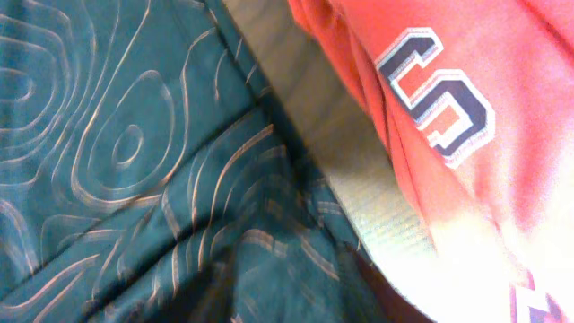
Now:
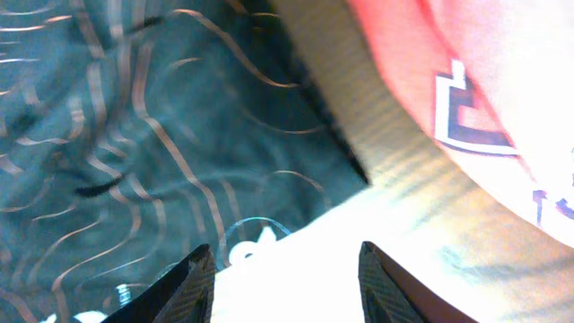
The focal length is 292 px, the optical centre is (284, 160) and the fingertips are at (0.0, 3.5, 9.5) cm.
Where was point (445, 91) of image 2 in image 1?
[525, 310]
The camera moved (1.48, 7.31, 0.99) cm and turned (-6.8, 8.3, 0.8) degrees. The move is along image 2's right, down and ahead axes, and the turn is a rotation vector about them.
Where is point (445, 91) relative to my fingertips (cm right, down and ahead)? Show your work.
In image 1: (525, 310)
Lens distortion: small
Corrected for the turn = (525, 310) rotated by (6.8, -8.3, -0.8) degrees = (454, 254)
Disparity in y = 254 - 91 = 163 px
Pixels from centre = 254 - 160 = 94 px
Depth = (focal length * move down - pixels from centre * move ahead) / disparity = (292 * 7.31 - 94 * 0.99) / 163 = (2134.52 - 93.06) / 163 = 2041.46 / 163 = 12.5 cm
Right of the camera = (x - centre x) * depth / focal length = (445 - 284) * 12.5 / 292 = 6.9 cm
Down from the camera = (y - centre y) * depth / focal length = (91 - 160) * 12.5 / 292 = -3.0 cm
From the fingertips = (right, down, depth) - fingertips = (6.9, -3.0, 12.5) - (0.0, 3.5, 9.5) = (6.9, -6.5, 3.0) cm
Between the fingers? no
